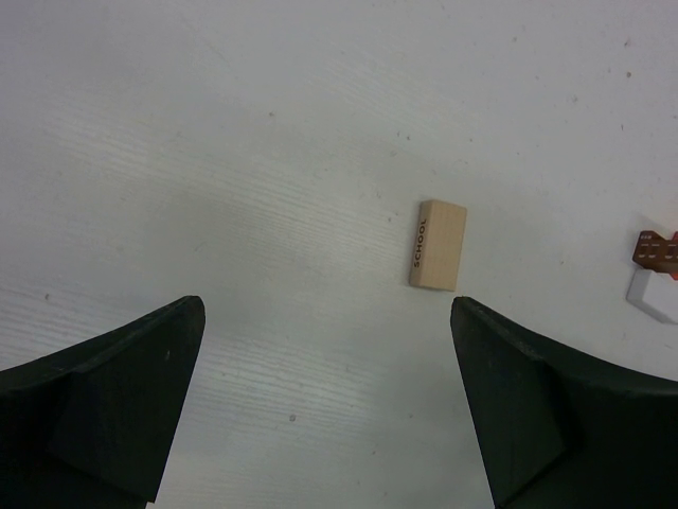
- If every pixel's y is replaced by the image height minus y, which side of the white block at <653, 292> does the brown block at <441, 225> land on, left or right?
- left
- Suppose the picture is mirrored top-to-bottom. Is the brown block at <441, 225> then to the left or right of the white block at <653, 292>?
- left
